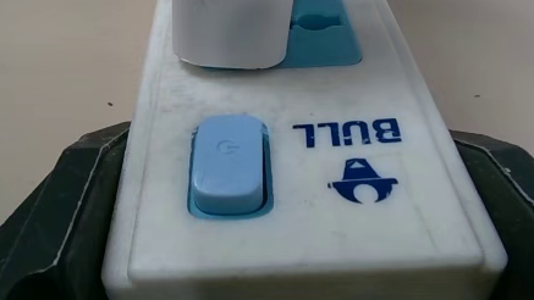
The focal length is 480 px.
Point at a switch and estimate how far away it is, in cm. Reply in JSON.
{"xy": [226, 175], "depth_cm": 6.9}
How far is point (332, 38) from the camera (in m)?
0.10
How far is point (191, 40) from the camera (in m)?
0.09
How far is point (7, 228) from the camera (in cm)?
6.2
